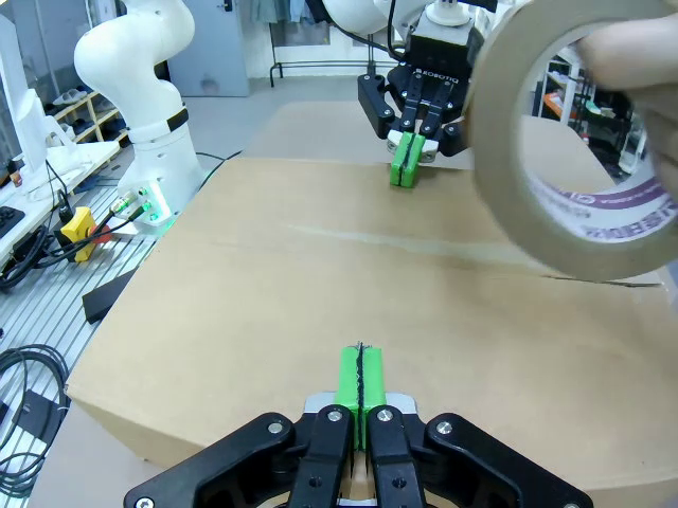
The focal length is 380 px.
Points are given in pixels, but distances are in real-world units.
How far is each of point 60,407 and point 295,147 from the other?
1.666ft

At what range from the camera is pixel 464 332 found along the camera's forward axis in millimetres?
173

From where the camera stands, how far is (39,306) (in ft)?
1.78

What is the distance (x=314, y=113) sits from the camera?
2.225 feet

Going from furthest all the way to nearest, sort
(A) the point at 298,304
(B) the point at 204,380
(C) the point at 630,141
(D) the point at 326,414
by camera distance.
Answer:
(C) the point at 630,141 → (A) the point at 298,304 → (B) the point at 204,380 → (D) the point at 326,414

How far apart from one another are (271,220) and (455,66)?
0.20m

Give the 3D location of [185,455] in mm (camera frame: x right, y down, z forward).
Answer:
(-78, 98, 166)

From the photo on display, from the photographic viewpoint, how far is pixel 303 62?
12.164ft

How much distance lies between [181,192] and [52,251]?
0.30m

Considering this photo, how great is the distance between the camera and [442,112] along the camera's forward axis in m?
0.28

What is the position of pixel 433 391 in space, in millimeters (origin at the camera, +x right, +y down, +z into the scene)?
(37, 51, 144)

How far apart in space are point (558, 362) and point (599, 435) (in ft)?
0.14

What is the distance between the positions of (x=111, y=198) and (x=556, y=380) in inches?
36.50

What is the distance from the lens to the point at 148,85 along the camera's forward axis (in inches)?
20.48

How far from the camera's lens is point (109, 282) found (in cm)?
55.8

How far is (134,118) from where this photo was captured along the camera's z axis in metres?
0.55

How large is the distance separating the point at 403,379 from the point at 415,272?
7.3cm

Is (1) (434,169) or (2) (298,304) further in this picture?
(1) (434,169)

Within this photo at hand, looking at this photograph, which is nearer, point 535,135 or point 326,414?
point 326,414

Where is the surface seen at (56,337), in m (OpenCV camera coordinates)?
(-0.458, 0.121, 0.491)

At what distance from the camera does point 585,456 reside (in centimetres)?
12.0

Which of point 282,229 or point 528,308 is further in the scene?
point 282,229

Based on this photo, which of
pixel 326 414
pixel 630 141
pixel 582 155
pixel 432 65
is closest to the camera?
pixel 326 414
